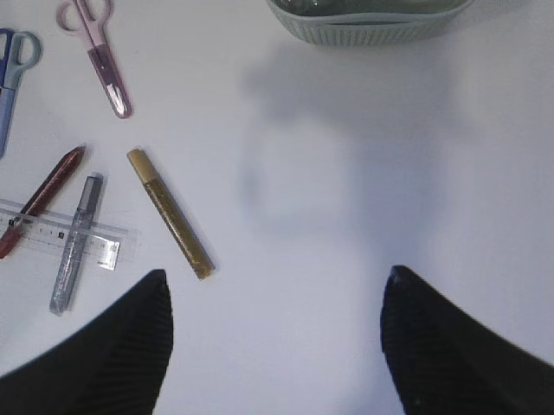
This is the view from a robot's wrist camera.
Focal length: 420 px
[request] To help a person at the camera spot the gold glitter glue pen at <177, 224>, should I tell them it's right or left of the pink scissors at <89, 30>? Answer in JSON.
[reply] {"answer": "right"}
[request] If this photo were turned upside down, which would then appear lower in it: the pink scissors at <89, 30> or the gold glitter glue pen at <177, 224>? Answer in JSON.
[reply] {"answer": "the pink scissors"}
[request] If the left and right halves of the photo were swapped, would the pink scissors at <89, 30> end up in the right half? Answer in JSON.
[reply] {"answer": "yes"}
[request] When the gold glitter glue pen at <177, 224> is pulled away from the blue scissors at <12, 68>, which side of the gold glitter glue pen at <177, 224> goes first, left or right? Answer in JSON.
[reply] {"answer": "right"}
